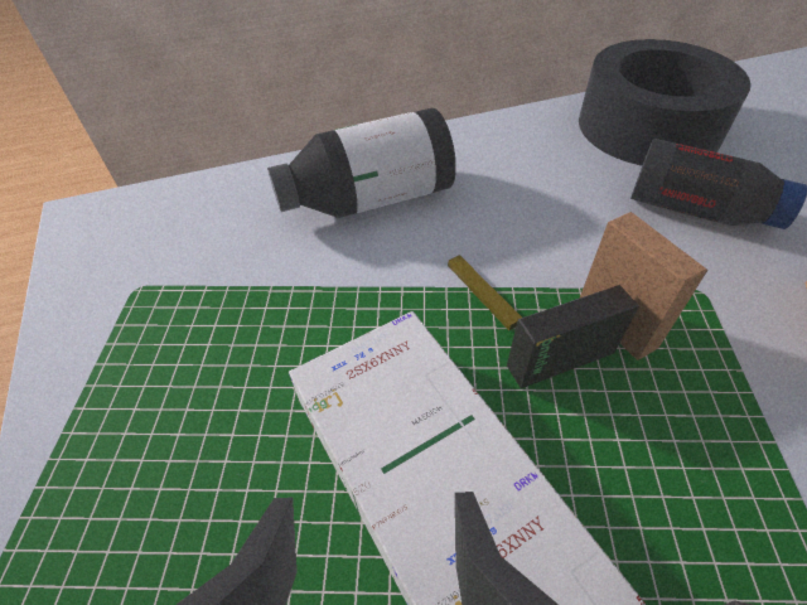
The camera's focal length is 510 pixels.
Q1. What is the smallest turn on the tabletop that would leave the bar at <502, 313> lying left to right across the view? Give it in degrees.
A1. 58°

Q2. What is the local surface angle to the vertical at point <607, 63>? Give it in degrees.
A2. 90°

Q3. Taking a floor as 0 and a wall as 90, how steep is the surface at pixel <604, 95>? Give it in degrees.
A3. 89°

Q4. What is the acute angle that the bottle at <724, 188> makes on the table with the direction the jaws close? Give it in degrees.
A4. 28°

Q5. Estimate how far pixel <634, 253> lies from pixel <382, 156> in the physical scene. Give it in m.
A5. 0.16 meters

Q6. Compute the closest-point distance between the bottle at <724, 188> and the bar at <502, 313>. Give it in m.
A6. 0.13 meters

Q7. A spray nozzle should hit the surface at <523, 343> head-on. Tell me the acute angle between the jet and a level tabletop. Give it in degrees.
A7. 0°

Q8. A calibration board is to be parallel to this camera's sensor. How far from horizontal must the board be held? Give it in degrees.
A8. 40°

